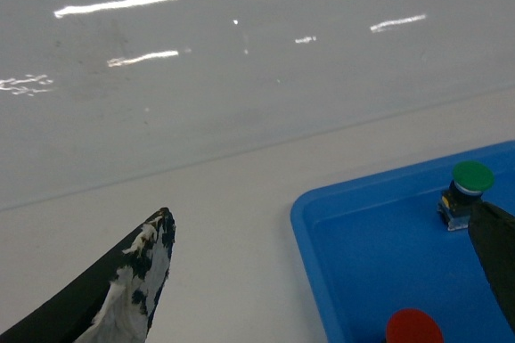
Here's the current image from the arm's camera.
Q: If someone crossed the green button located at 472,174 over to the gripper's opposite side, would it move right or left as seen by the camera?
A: left
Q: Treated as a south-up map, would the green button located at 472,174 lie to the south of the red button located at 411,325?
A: yes
